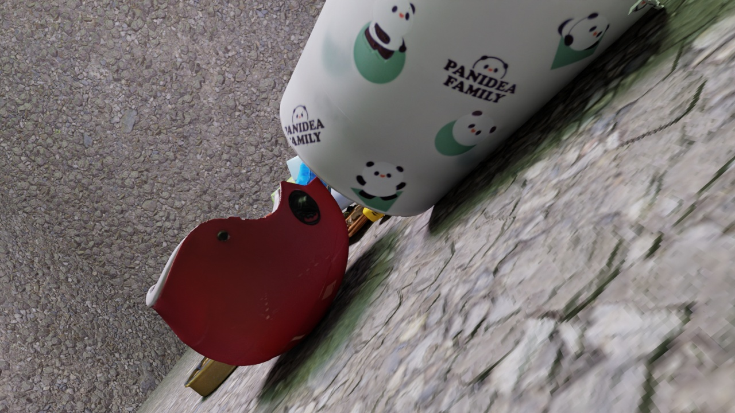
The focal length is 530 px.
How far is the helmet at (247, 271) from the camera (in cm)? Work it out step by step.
Opposite edges: (185, 343), (332, 196)
Actual size ≈ 22.5 cm
Size in the image = √((332 − 185)² + (343 − 196)²) = 208 px
Depth = focal length × actual size ÷ size in the image = 530 × 22.5 ÷ 208 = 57.3 cm
